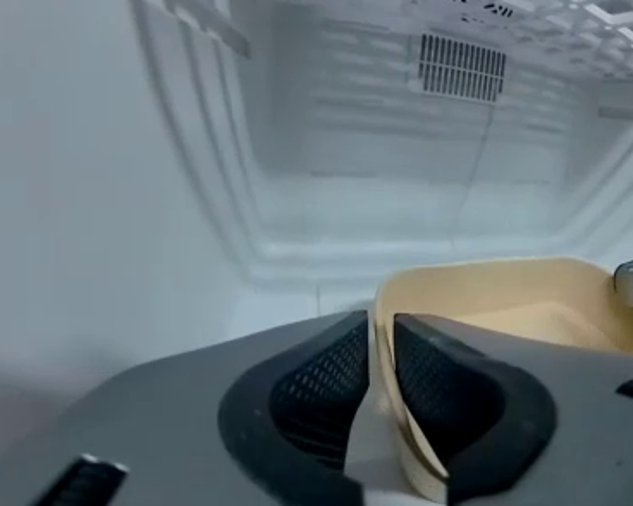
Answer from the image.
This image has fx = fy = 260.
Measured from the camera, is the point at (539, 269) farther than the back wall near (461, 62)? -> no
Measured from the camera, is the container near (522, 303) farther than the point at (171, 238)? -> yes
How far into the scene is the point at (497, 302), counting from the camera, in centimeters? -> about 13.6 cm
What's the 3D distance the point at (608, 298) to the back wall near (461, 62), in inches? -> about 8.6 in
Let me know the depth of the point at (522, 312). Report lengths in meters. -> about 0.136 m
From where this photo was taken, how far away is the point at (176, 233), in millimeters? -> about 102 mm
